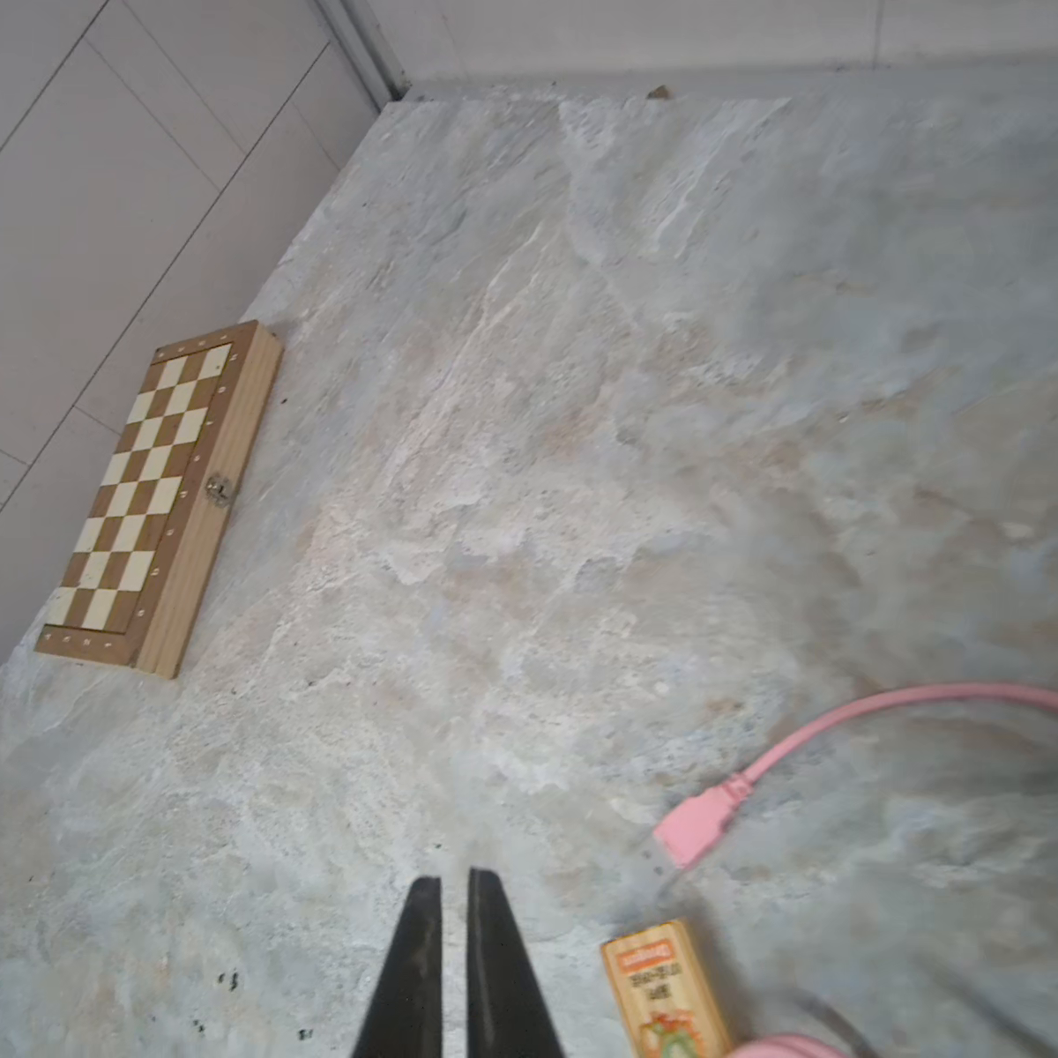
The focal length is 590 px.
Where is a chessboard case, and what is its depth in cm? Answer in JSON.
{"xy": [127, 597], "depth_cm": 37.9}
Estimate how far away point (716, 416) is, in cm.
25.9
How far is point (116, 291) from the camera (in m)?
0.492
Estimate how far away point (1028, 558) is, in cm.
19.0
